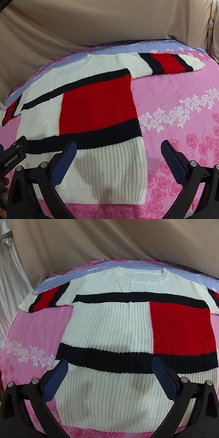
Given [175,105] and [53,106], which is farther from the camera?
[53,106]

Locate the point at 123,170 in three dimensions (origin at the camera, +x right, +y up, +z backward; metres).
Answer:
(0.026, -0.126, -0.186)

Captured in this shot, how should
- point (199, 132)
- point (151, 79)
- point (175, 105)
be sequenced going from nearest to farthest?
point (199, 132) → point (175, 105) → point (151, 79)

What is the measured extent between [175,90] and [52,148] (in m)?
0.397

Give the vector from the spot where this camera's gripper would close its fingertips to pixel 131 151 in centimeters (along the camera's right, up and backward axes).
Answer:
(3.4, -5.1, -7.4)

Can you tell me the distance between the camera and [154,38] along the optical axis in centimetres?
46.0

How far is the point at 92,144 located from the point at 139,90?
0.654ft

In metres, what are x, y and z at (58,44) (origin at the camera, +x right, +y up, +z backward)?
(-0.302, 0.373, -0.464)

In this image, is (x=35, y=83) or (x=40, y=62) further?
(x=40, y=62)

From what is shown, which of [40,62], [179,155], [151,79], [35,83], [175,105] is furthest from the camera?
[40,62]

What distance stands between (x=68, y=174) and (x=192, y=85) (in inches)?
18.21

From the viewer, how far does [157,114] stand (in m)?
0.247

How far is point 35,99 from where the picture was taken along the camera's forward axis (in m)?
0.369

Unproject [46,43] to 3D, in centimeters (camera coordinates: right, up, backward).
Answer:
(-37.0, 37.7, -42.7)

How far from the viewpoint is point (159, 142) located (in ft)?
0.689

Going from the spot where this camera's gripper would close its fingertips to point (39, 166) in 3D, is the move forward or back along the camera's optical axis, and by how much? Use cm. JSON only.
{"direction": "back", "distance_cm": 6.5}

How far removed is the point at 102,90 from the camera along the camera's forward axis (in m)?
0.320

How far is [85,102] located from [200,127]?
0.337 metres

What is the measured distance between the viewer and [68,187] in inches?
7.07

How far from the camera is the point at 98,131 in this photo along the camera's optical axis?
246 mm

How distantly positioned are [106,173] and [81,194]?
85 mm

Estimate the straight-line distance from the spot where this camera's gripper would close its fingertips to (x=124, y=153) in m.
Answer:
0.097

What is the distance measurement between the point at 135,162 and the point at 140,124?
9.2 centimetres

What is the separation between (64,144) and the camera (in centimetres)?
24.2

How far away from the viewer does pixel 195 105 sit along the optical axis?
232 mm

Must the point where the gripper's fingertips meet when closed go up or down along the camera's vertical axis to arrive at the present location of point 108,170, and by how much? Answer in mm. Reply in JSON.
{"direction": "down", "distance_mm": 90}

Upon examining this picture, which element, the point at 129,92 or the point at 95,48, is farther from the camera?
the point at 95,48
